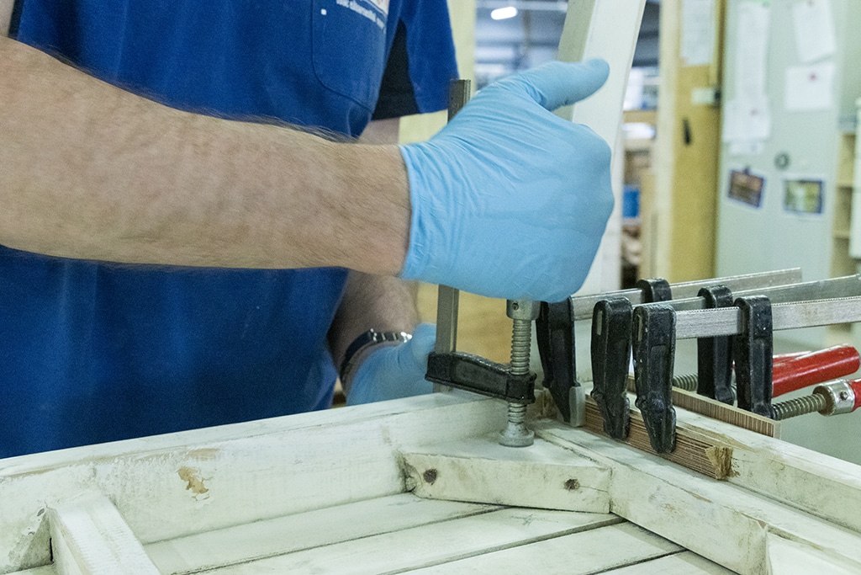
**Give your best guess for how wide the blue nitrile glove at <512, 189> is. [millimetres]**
About 107 millimetres across.

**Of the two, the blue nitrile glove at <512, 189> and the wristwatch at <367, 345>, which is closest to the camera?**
Pretty sure it's the blue nitrile glove.

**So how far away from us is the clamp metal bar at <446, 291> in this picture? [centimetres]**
I'd estimate 63.0 centimetres.

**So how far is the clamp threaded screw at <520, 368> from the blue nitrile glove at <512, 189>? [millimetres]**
88 millimetres

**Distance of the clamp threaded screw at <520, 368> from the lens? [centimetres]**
The clamp threaded screw at <520, 368> sits about 60.0 centimetres away.

